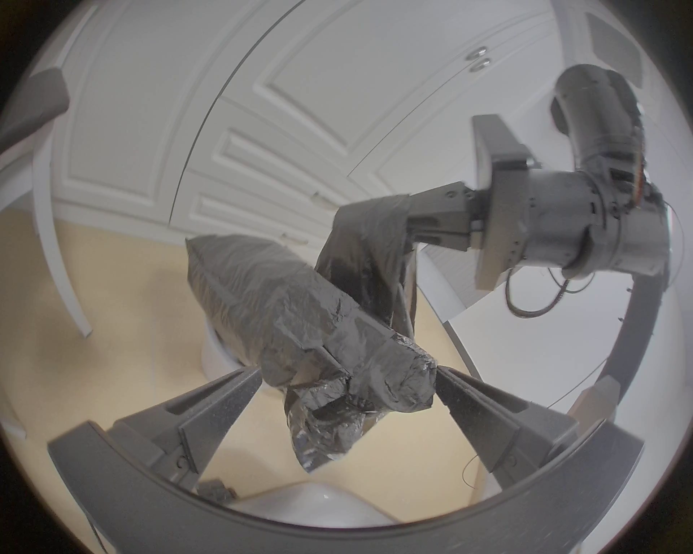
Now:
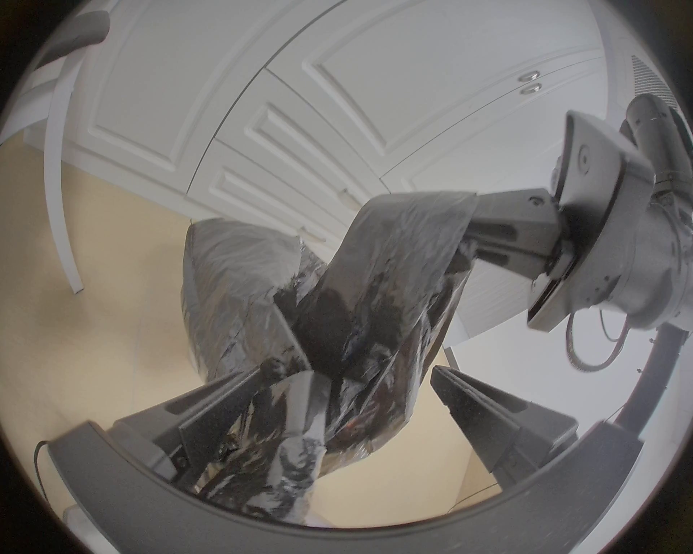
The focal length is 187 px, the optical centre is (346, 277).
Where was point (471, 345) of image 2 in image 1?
[468, 315]
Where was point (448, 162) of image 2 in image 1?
[410, 149]
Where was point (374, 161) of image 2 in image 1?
[338, 162]
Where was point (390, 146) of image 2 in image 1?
[351, 146]
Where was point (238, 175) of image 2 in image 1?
[214, 198]
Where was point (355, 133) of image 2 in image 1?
[316, 139]
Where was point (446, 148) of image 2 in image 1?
[405, 136]
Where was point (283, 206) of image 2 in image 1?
[262, 218]
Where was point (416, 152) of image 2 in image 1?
[377, 145]
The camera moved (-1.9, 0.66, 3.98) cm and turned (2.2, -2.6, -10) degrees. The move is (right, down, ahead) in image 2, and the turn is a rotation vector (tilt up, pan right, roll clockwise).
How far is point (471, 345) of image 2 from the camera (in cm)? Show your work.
Match in image 1: (468, 315)
Lens distortion: too large to triangulate
Estimated depth ≈ 176.3 cm
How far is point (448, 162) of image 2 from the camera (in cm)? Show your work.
Match in image 1: (410, 149)
Lens distortion: too large to triangulate
Estimated depth ≈ 48.3 cm
